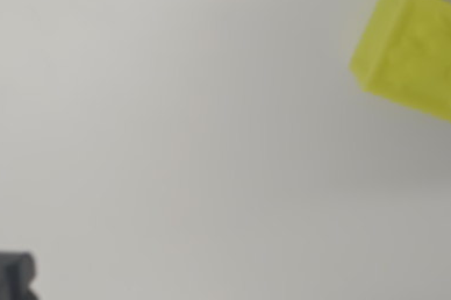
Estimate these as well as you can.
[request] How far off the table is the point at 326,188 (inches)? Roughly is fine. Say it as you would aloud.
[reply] Zero inches
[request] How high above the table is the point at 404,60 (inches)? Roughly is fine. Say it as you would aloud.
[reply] Two inches
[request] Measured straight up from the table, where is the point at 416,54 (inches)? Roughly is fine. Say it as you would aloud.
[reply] Two inches
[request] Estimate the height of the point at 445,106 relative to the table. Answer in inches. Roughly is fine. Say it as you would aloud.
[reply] Two inches
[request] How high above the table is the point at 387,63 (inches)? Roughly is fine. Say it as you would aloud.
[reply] Two inches
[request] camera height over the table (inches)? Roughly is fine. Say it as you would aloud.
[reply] Thirteen inches
